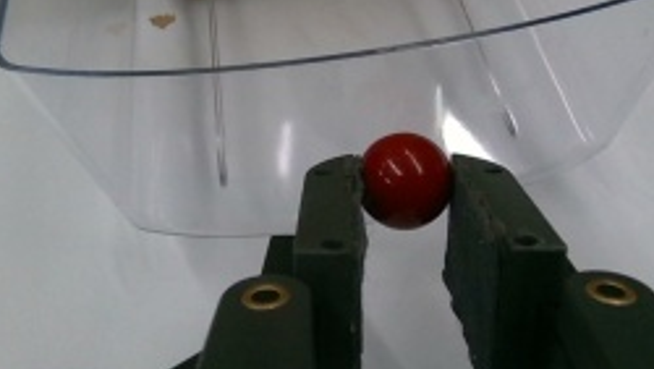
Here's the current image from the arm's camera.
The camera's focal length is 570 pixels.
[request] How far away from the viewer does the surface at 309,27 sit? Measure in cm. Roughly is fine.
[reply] 20
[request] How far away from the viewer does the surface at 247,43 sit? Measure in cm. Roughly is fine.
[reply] 19
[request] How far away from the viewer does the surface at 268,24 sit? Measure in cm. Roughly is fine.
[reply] 20
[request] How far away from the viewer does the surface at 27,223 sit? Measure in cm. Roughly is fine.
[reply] 16
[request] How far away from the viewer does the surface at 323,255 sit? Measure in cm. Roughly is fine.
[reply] 7
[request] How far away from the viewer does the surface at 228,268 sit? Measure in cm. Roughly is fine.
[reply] 15
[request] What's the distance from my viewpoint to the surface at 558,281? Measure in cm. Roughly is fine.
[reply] 7
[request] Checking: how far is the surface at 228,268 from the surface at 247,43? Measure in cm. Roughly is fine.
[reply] 8
